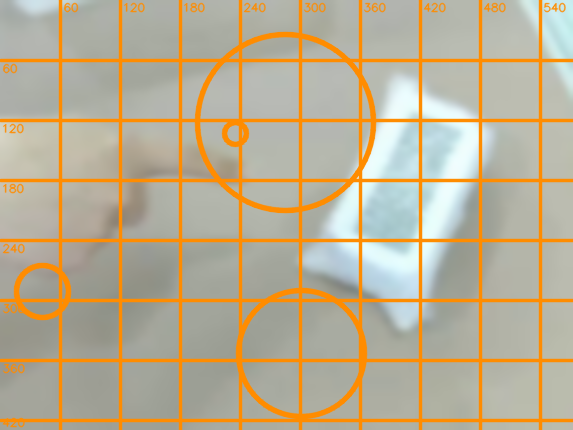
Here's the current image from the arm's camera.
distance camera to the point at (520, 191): 48.7 cm.
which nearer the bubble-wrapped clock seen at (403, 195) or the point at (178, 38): The bubble-wrapped clock seen at (403, 195).
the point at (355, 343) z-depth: 44.2 cm.
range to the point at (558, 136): 50.8 cm.
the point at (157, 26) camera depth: 59.0 cm.
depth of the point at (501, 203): 48.3 cm.
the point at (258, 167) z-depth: 51.0 cm.
